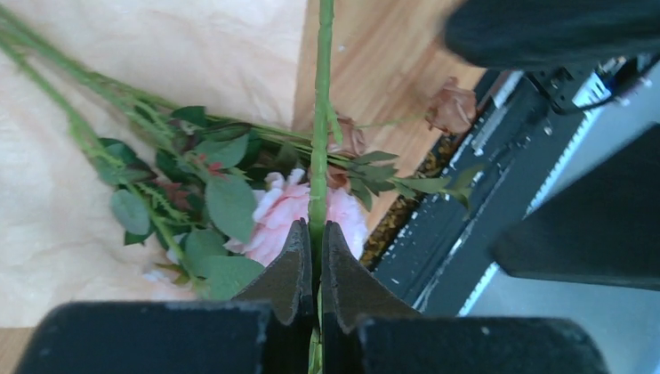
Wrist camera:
### Judging from the image, how far is pixel (42,83) from pixel (371,10)? (Unit: centimeters) Return JSON.
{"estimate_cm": 28.6}

### Straight-line distance, pixel (240,149) to pixel (11,231)? (Unit: centimeters) Return JSON.
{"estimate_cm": 19.0}

### What's the camera's distance to pixel (300,298)? (Unit: centimeters) Return JSON.
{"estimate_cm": 7.6}

### Guess how far pixel (11,231) is from the lens. (Unit: centimeters) Return JSON.
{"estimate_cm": 28.6}

### Of the two, pixel (371,10) and pixel (183,223), which is closest to the camera? Return JSON.
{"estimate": "pixel (183,223)"}

### What's the range from the camera to pixel (240,149)? (Unit: centimeters) Return JSON.
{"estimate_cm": 27.6}

### Which one is farther, camera-wise: pixel (565,110) or pixel (42,83)? Return JSON.
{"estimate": "pixel (565,110)"}

### how far pixel (183,223) from pixel (565,110)
(Unit: centimeters) Return JSON.
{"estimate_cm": 43.2}

